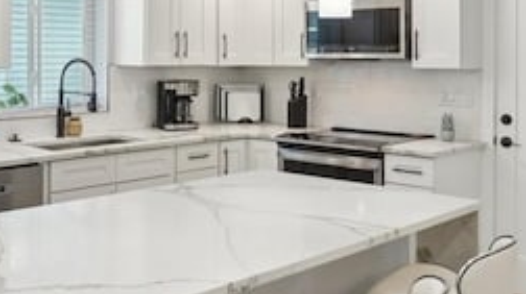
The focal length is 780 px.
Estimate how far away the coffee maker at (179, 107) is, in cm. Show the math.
Endpoints: (176, 79), (176, 129)
Real size ≈ 36.0 cm
Size in pixels = 129 − 79 = 50 px
Distance from the camera = focal length × real size / size in pixels = 780 × 36.0 / 50 = 561.6 cm
